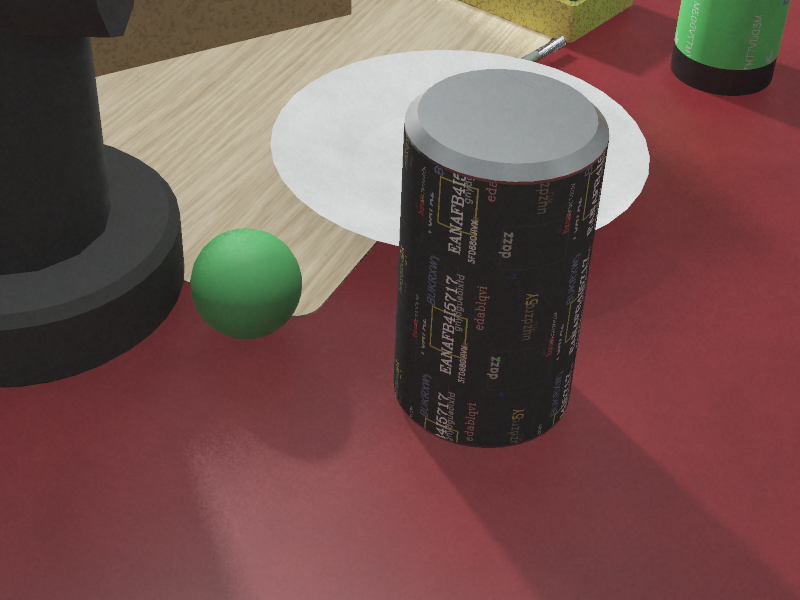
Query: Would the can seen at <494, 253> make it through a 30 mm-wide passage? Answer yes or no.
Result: no
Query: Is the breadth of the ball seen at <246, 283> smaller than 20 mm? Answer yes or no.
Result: no
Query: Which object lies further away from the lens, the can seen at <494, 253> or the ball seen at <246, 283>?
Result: the ball
